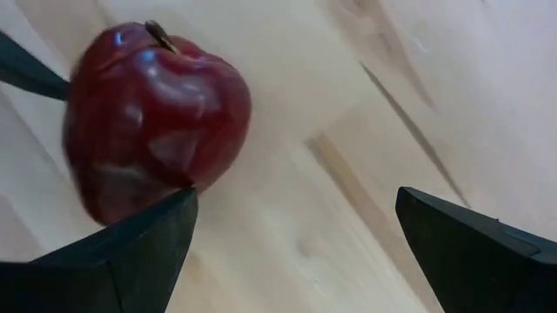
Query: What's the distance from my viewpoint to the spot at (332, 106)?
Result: Depth: 140 mm.
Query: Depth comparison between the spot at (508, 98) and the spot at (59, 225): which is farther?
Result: The spot at (59, 225) lies farther out.
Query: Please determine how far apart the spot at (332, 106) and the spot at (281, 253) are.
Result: 83 mm or so.
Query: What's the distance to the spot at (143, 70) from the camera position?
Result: I'd estimate 93 mm.
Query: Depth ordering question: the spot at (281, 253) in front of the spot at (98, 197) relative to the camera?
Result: No
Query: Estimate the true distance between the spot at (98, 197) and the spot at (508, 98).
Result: It's about 179 mm.
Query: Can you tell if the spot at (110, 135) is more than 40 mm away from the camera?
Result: Yes
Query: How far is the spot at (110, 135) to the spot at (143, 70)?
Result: Estimated: 25 mm.
